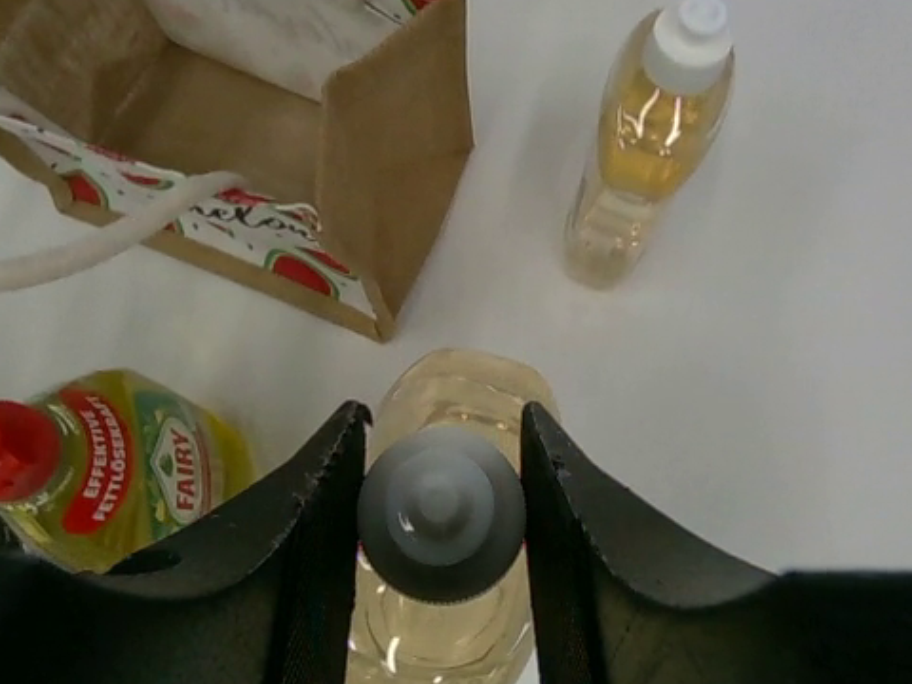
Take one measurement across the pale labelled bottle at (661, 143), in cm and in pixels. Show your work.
True size ~ 4.5 cm
Edge pixels: (599, 124), (703, 156)
Apparent size = sqrt((703 - 599)**2 + (156 - 124)**2) = 109 px
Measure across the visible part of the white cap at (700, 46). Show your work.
True size ~ 2.9 cm
Edge pixels: (655, 26), (726, 58)
Apparent size = sqrt((726 - 655)**2 + (58 - 26)**2) = 78 px
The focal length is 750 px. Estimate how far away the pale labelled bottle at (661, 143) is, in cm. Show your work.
Distance = focal length * true size / apparent size = 750 * 4.5 / 109 = 31.0 cm
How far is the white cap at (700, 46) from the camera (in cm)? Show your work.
Distance = focal length * true size / apparent size = 750 * 2.9 / 78 = 27.9 cm
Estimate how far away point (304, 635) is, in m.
0.085
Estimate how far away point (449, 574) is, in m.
0.115
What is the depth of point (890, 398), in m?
0.416
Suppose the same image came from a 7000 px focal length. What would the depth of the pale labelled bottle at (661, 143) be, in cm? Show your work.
Distance = focal length * true size / apparent size = 7000 * 4.5 / 109 = 289.0 cm
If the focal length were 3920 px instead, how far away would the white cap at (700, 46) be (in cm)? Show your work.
Distance = focal length * true size / apparent size = 3920 * 2.9 / 78 = 145.7 cm
